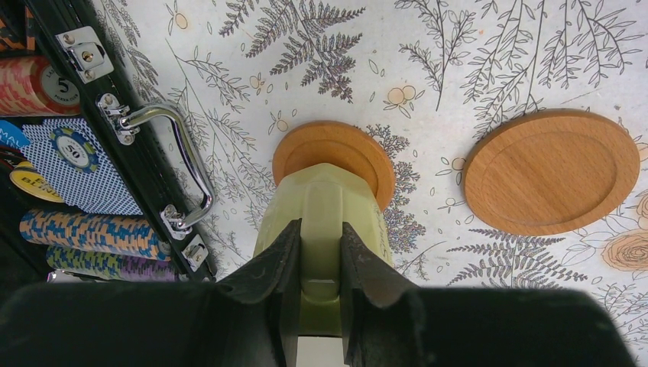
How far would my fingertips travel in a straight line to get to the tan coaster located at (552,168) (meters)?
0.145 m
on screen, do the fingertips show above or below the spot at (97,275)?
above
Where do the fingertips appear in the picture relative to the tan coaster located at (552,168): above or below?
below
